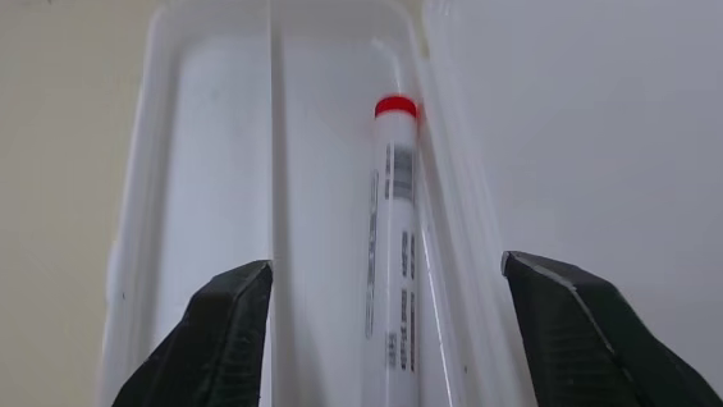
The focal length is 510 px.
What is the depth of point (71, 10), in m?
0.185
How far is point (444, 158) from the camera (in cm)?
15.4
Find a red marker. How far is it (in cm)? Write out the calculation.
Location: (393, 296)
Opposite edges: (367, 310), (418, 310)
Span in pixels = 418 - 367 = 51 px
Actual span ≈ 1.4 cm
Depth = focal length · actual span / span in pixels = 510 · 1.4 / 51 = 14.0 cm
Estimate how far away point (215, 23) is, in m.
0.186
